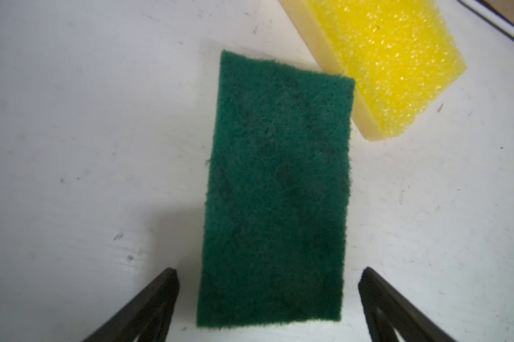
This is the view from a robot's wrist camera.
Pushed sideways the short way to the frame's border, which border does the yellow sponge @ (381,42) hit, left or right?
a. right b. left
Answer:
a
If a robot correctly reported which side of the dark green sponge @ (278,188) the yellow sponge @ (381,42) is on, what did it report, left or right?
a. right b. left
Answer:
a
